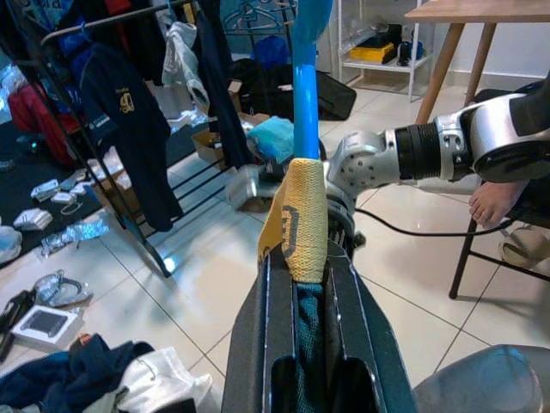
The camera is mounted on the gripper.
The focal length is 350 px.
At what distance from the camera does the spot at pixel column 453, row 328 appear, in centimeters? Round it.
104cm
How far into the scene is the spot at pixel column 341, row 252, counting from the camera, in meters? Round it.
0.09m
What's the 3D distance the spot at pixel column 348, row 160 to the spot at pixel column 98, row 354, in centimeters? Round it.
36cm
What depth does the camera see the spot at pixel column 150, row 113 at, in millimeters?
1272mm
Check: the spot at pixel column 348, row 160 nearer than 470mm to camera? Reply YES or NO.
YES
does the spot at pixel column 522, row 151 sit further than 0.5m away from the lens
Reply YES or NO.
NO
